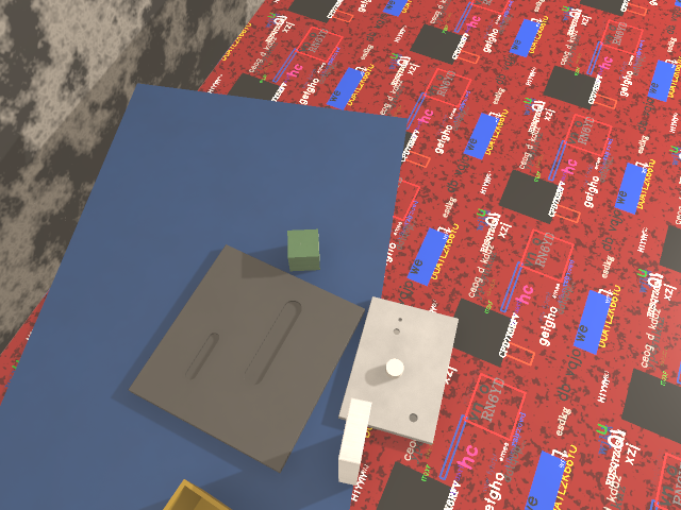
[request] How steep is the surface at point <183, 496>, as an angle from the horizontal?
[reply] 89°
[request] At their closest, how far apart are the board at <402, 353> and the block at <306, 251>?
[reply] 72 mm
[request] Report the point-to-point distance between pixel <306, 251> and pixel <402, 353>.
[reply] 158 mm
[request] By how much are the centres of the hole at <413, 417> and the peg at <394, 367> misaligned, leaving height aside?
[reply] 54 mm
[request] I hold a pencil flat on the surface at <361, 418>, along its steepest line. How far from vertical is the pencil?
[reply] 90°
